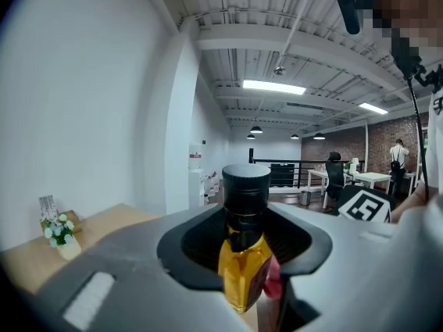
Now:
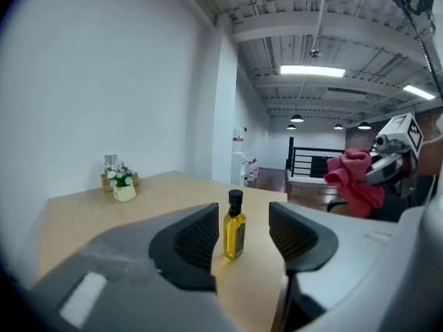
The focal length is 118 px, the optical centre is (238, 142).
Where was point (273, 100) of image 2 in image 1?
[234, 111]
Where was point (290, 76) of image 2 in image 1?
[252, 90]
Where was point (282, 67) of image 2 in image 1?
[245, 81]
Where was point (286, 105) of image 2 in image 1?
[246, 116]
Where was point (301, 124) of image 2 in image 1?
[260, 135]
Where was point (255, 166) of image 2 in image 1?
[215, 179]
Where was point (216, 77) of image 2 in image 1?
[171, 89]
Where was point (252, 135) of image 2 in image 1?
[211, 147]
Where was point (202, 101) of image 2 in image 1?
[153, 115]
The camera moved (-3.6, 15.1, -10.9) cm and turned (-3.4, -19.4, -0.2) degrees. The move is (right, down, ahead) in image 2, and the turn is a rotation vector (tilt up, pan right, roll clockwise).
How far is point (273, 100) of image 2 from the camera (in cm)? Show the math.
Match in image 1: (234, 111)
Lens distortion: small
With the camera's turn undone = (234, 111) rotated by (3.4, 19.4, 0.2) degrees = (276, 102)
Parallax in x = 276 - 273 = 3 px, too small to triangulate
Depth: about 431.9 cm
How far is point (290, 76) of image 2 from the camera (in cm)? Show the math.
Match in image 1: (252, 90)
Lens distortion: too large to triangulate
Depth: about 272.3 cm
